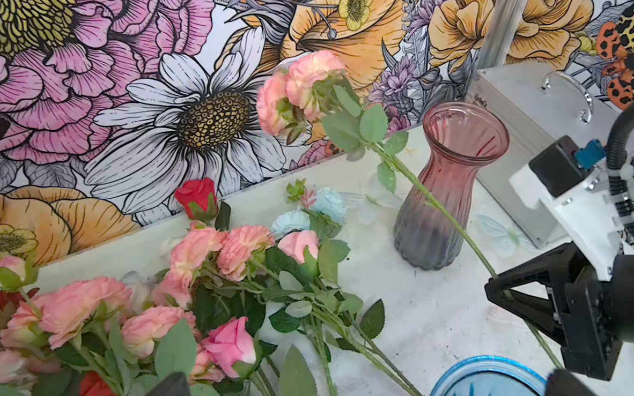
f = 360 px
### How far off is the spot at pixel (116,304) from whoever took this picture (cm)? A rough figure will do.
The spot at pixel (116,304) sits about 40cm away.

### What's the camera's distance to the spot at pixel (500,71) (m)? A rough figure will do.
Approximately 0.58m.

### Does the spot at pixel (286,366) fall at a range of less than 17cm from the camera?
no

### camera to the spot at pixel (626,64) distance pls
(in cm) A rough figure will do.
The depth is 51cm.

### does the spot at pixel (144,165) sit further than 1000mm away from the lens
no

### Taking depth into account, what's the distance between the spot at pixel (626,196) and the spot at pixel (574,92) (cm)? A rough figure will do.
They're about 45cm apart.

